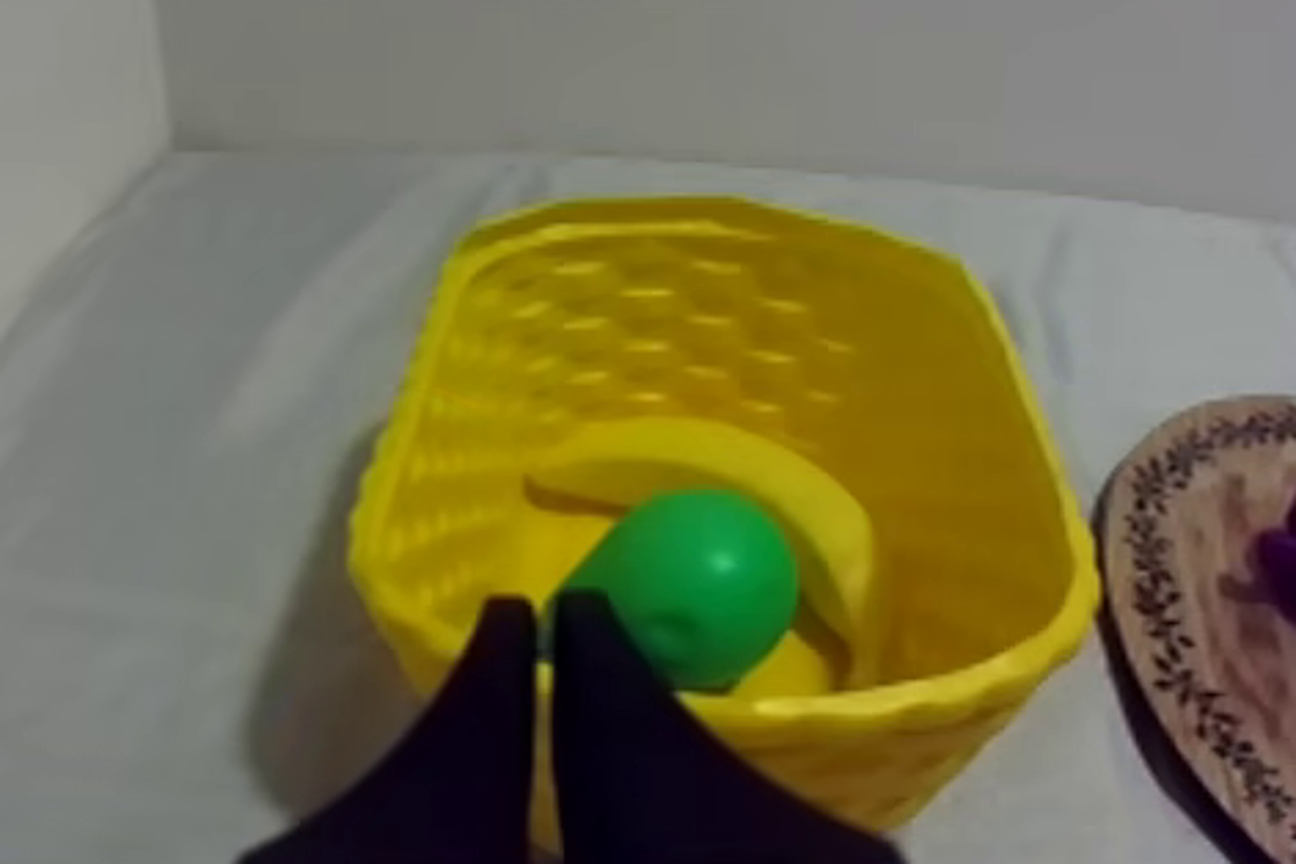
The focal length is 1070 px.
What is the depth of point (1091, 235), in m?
0.575
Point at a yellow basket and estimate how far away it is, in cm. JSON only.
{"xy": [747, 315], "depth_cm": 40.3}
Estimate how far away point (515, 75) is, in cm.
66.2
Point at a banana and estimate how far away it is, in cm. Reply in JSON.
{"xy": [631, 458], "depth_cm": 39.3}
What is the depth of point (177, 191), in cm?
67.7
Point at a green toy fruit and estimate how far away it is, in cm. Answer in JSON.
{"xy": [689, 565], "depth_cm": 30.3}
